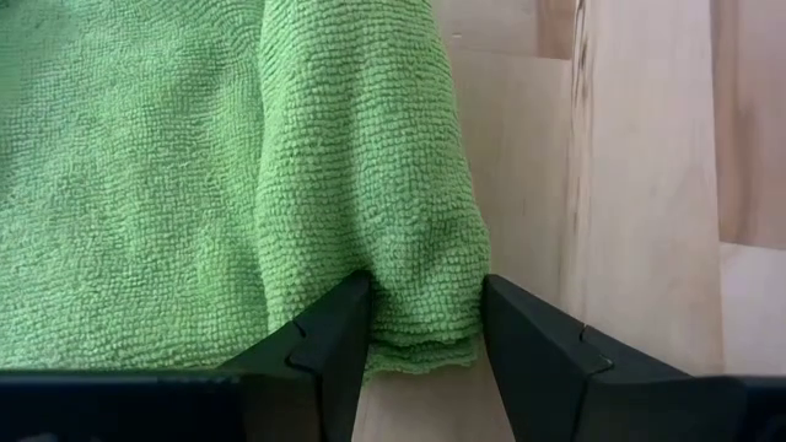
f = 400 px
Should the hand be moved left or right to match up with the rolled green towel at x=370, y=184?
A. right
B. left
B.
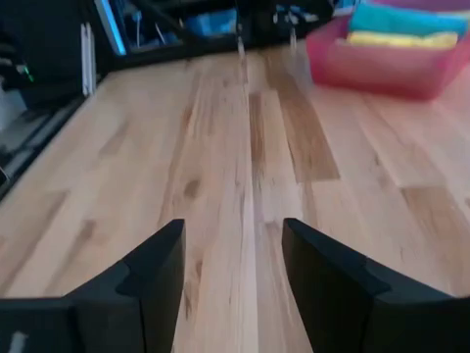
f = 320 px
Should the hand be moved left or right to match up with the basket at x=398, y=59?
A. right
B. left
A.
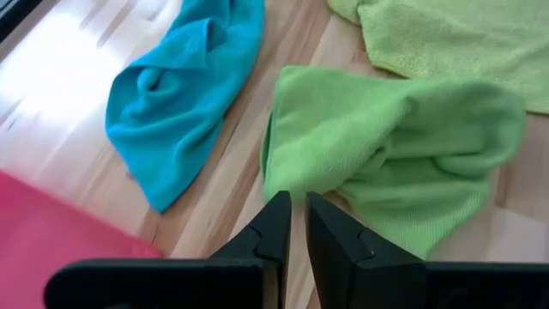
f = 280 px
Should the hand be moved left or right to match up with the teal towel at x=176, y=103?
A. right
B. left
B.
